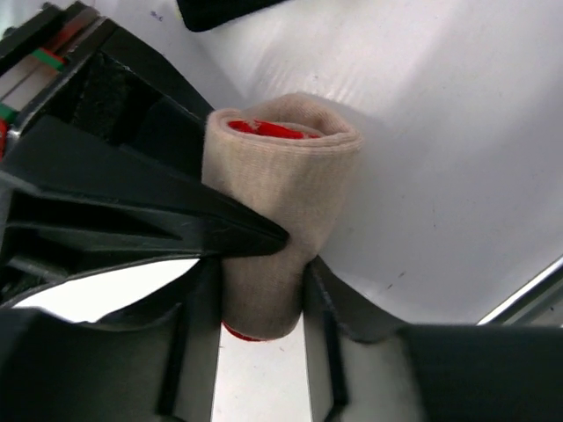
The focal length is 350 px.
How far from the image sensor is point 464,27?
105 millimetres

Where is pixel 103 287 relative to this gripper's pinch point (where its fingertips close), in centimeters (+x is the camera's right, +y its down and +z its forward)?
(-10.7, 3.0, 7.0)

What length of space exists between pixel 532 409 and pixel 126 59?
12.5 cm

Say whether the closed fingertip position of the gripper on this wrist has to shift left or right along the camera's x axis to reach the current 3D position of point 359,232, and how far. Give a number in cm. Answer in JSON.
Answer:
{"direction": "right", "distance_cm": 3.8}

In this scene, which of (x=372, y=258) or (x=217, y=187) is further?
(x=372, y=258)

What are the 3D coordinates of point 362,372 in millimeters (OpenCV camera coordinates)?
(12, 23, 48)

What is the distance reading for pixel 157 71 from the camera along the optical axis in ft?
0.38

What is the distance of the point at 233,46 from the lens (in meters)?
0.14

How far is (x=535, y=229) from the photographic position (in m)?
0.12

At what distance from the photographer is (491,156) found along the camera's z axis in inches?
4.44

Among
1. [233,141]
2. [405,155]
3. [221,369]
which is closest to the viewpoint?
[233,141]

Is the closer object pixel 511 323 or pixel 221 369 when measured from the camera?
pixel 511 323

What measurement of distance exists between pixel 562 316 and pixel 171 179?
0.14m

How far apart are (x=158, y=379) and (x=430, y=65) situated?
117 mm

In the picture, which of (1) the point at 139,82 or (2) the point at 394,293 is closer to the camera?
(1) the point at 139,82

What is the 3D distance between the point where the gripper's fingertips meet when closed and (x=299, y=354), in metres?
0.06

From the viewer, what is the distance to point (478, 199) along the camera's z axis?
118mm

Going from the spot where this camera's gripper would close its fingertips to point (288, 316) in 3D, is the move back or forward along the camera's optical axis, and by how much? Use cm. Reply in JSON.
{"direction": "back", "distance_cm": 2.0}

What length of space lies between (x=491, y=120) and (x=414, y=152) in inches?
0.98

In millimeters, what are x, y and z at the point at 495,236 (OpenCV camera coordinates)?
(76, 8, 120)

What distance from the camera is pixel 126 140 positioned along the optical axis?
0.12 meters

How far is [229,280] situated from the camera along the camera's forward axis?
0.405ft

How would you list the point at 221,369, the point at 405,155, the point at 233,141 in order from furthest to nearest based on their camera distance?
the point at 221,369
the point at 405,155
the point at 233,141

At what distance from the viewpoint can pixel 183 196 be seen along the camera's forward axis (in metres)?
0.10

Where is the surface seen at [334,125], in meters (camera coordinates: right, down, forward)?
(0.019, -0.030, 0.118)

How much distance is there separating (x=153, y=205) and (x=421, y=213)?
0.307 ft

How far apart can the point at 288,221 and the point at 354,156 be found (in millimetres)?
29
